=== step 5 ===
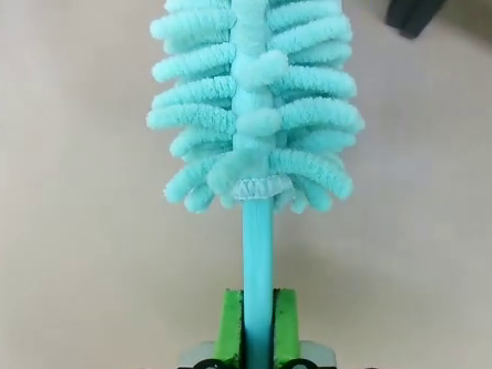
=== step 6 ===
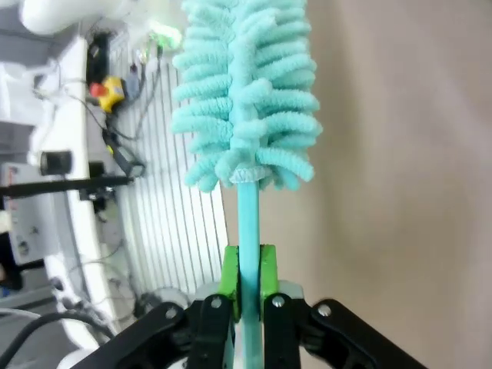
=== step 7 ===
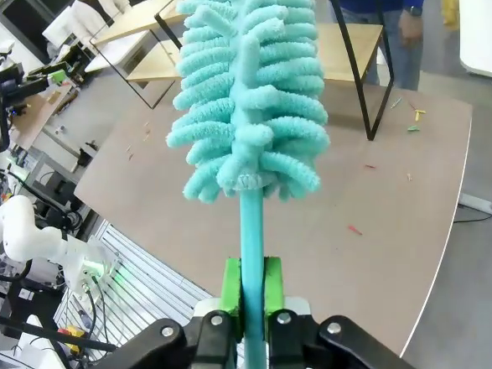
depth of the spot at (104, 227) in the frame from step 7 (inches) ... 43.5
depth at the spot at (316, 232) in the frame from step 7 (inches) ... 22.1
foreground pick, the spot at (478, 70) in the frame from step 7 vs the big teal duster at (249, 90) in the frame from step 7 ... big teal duster at (249, 90) in the frame from step 7
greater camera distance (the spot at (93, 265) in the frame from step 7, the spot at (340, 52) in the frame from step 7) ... spot at (93, 265) in the frame from step 7
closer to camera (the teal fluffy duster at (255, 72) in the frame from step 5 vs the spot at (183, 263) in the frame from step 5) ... teal fluffy duster at (255, 72) in the frame from step 5
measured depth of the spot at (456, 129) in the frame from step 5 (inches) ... 9.0
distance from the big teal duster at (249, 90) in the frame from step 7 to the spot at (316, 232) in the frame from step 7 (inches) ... 19.1
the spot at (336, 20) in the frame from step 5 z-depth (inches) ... 4.5
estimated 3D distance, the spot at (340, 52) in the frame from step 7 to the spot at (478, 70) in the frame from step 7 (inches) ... 15.8
